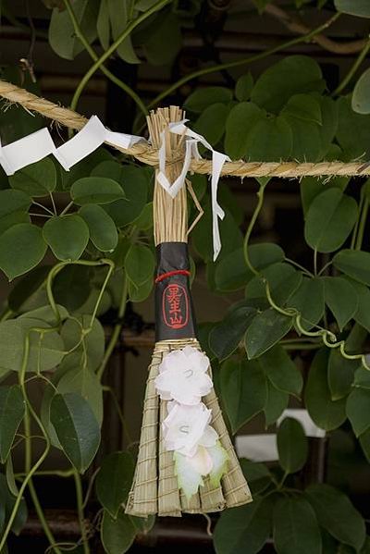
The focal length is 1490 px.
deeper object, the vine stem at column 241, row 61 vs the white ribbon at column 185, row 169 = The vine stem
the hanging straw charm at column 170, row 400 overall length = 284 mm
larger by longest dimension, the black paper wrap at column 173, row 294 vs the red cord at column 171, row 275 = The black paper wrap
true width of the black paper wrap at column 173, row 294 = 24 mm
